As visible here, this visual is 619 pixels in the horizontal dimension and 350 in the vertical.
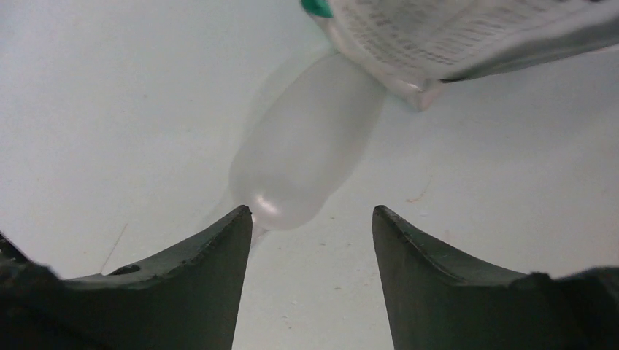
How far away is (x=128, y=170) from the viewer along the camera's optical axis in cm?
20.4

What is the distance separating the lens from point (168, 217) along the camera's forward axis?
0.692 feet

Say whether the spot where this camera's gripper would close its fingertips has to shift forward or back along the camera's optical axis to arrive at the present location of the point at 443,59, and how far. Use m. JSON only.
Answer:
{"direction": "back", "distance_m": 0.033}

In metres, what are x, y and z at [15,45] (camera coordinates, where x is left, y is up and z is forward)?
(0.177, 0.078, 0.186)

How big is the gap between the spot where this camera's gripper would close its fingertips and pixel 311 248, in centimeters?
7.5

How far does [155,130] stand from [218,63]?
2.30 inches

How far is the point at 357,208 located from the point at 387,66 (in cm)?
9.1

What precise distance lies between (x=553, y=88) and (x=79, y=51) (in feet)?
0.958

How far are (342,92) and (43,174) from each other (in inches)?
7.95

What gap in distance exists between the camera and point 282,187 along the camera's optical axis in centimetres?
20.6

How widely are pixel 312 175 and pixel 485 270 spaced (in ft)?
0.452

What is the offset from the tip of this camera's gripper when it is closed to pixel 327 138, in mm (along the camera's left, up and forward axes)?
(-10, 41, 50)

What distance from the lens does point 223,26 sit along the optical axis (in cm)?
18.5

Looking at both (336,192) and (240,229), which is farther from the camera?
(336,192)

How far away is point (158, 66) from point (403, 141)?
6.23 inches

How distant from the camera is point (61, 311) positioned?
4.4cm

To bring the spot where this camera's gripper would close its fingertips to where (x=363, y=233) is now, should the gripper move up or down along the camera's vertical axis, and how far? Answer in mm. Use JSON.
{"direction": "down", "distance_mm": 22}

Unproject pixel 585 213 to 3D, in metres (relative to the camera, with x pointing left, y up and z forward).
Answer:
(-0.187, -0.026, 0.213)

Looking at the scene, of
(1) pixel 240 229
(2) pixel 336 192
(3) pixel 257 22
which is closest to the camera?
(1) pixel 240 229

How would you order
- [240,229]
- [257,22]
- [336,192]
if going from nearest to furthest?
[240,229] → [257,22] → [336,192]

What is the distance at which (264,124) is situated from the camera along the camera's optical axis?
7.76 inches

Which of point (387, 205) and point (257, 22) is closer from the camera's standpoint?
point (257, 22)

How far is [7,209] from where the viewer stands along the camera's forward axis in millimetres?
209

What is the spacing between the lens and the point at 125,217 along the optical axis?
0.211m

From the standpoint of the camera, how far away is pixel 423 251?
0.091m

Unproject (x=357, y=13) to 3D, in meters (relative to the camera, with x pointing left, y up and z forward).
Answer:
(-0.018, 0.063, 0.121)

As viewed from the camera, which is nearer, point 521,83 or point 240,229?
point 240,229
